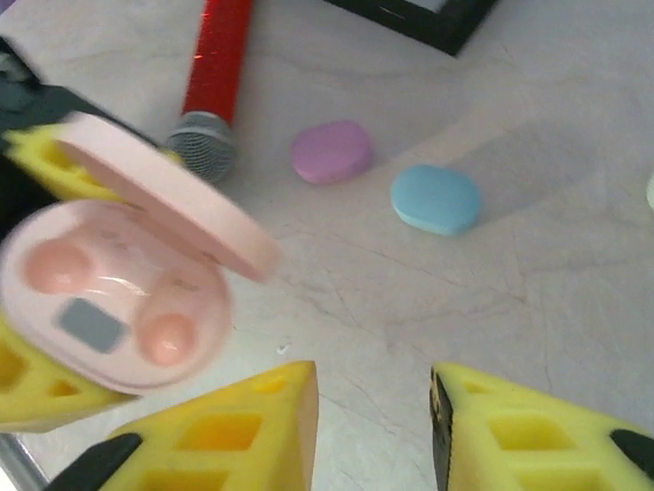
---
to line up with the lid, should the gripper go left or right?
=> left
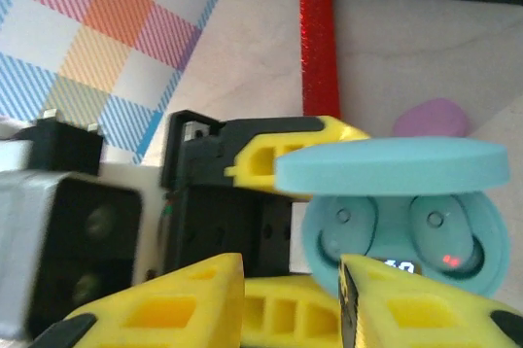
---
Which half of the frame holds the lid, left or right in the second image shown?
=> right
